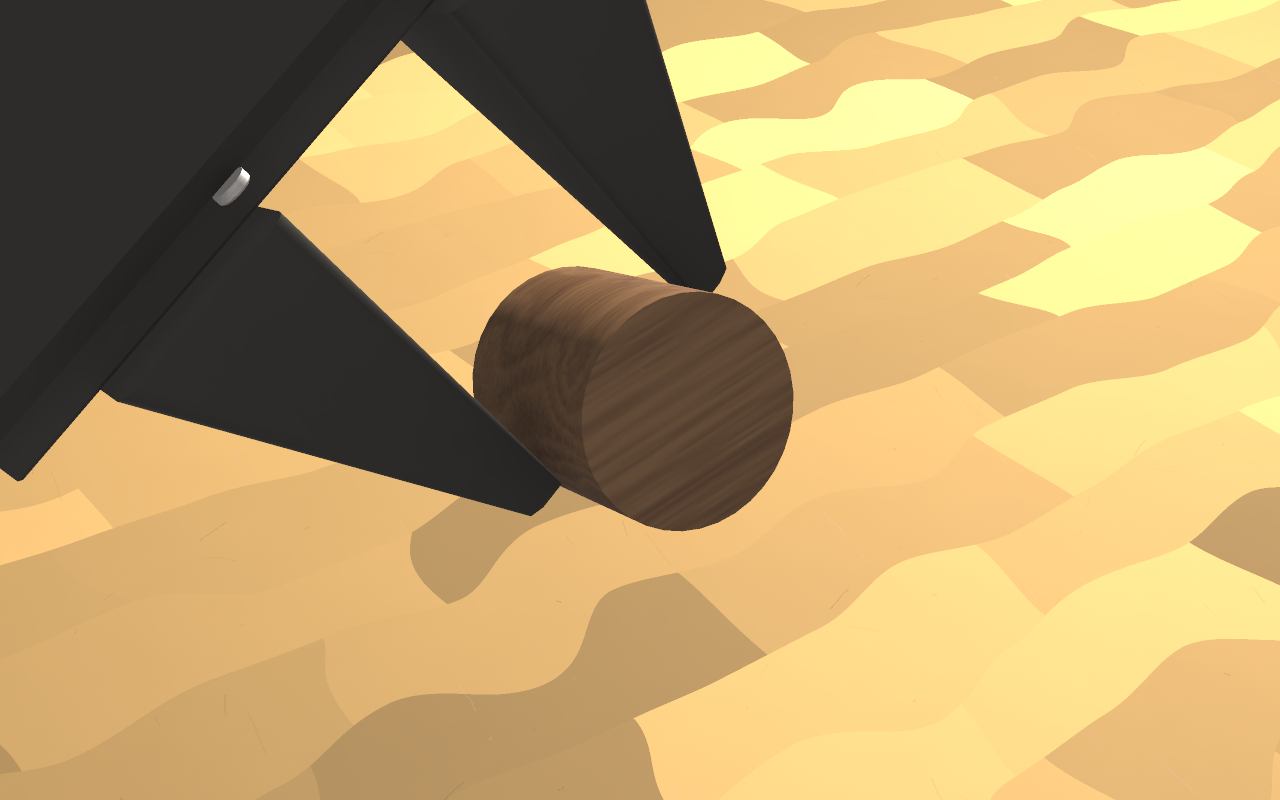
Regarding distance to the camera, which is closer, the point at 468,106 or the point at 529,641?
the point at 529,641

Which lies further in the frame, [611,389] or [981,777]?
[981,777]

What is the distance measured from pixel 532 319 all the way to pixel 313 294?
4.2cm

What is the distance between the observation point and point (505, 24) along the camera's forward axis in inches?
8.71

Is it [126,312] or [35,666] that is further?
[35,666]

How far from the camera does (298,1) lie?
21.0cm

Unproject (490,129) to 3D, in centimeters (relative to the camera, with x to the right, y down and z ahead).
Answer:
(-9.5, -17.2, 115.7)

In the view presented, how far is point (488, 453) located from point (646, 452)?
0.021 m

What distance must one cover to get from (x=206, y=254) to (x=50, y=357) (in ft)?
0.076

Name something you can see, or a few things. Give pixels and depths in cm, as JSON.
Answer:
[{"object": "cylinder", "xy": [639, 392], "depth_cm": 23.3}]

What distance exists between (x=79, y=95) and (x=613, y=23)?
2.65 inches

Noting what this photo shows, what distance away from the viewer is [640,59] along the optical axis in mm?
235

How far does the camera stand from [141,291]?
21.5 cm

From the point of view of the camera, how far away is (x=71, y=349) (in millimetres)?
208

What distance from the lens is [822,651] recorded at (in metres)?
0.750

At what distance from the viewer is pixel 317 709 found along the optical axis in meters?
0.713

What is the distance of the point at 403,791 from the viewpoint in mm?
678

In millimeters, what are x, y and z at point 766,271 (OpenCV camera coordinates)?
(70, -72, 1013)
